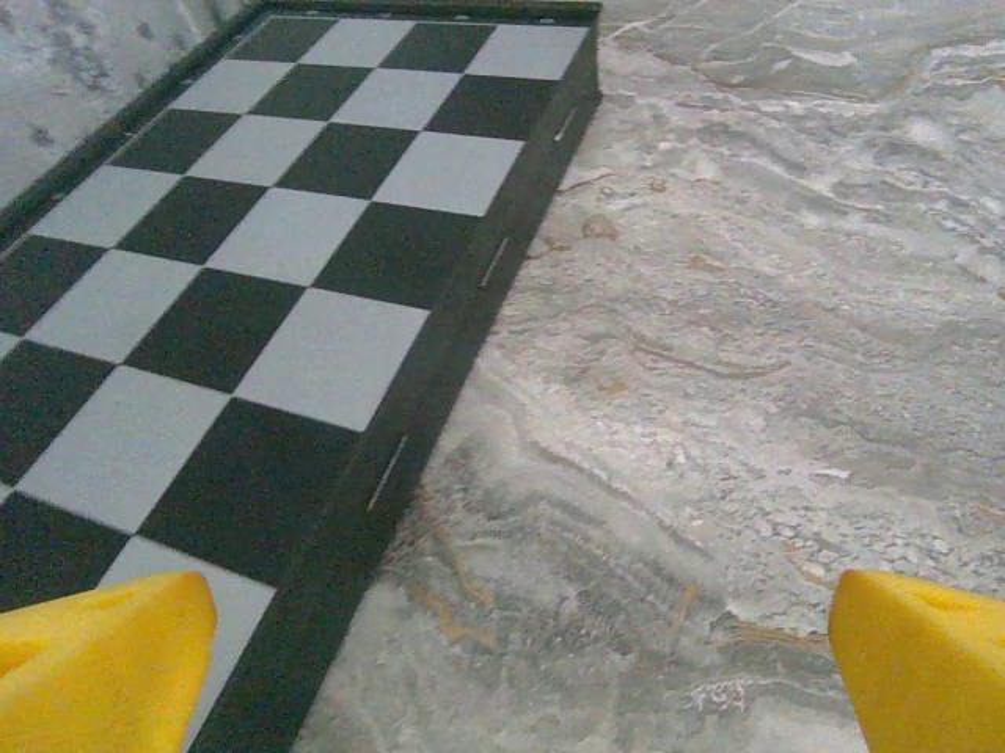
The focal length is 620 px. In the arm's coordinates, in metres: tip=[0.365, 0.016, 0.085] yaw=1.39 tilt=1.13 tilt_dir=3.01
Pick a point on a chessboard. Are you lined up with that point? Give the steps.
Chessboard: pixel (236, 267)
Spot straight below the gripper: (550, 702)
Offset right in the picture ≈ -0.090 m
Offset up in the picture ≈ 0.116 m
Picture right, in the arm's axes = (cos(yaw), sin(yaw)) = (cos(1.39), sin(1.39)) = (0.180, 0.984)
Picture up, in the arm's axes = (-sin(yaw), cos(yaw)) = (-0.984, 0.180)
Move = offset right × picture right + offset up × picture up = -0.090 × (0.180, 0.984) + 0.116 × (-0.984, 0.180) = (-0.130, -0.068) m
Target = tip + move = (0.365, 0.016) + (-0.130, -0.068) = (0.235, -0.052) m
Length of the move = √((-0.130)² + (-0.068)²) = 0.147 m
Lined up (within 0.02 m)? 0.147 ≥ 0.02, so no
